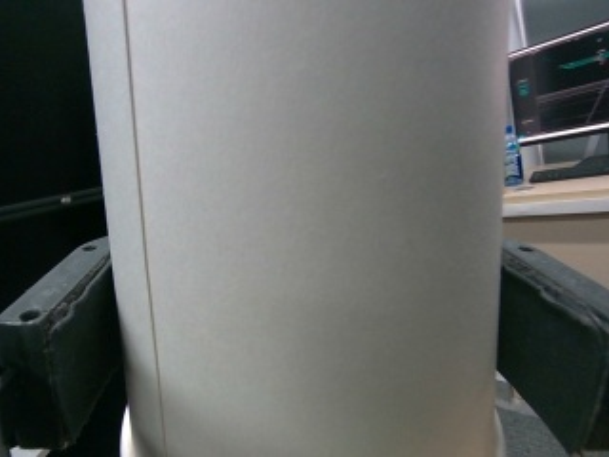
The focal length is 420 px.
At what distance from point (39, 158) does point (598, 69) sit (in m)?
1.80

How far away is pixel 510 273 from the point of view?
83 millimetres

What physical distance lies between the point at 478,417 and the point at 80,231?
1.28 meters

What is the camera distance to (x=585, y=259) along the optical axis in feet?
4.23

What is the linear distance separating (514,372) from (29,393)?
0.291ft

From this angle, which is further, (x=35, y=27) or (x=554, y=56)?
(x=554, y=56)

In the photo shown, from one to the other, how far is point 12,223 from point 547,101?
1.80 metres

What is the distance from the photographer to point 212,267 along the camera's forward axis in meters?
0.06

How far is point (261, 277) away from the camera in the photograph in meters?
0.06

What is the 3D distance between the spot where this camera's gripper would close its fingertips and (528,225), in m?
1.43

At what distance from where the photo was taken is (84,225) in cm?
116.0

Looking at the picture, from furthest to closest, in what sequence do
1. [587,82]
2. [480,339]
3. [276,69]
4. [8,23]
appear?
1. [587,82]
2. [8,23]
3. [480,339]
4. [276,69]

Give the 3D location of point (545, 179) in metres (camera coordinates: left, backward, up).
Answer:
(-0.801, -1.461, 0.163)

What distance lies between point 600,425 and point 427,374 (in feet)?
0.09

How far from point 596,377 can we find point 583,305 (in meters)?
0.01

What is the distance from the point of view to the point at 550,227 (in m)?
1.32

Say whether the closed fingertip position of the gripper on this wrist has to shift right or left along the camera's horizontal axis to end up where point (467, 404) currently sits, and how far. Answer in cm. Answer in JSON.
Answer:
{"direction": "right", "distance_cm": 3.0}

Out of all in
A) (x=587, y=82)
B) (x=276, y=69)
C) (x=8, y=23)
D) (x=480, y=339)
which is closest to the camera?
(x=276, y=69)

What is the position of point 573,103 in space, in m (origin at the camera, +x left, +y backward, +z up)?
(-0.940, -1.539, 0.439)

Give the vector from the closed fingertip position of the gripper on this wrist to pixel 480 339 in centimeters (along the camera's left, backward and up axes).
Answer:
(-3.2, 3.8, -1.3)

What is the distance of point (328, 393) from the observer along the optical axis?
2.50 inches

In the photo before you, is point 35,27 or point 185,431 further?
point 35,27

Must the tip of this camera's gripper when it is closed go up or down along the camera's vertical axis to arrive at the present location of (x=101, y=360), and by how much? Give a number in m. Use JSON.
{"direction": "down", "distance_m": 0.019}

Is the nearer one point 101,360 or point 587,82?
point 101,360

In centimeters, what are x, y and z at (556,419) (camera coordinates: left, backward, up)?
(-4.4, -7.7, -3.4)

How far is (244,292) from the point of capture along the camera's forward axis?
0.06 metres

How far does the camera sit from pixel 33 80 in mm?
1094
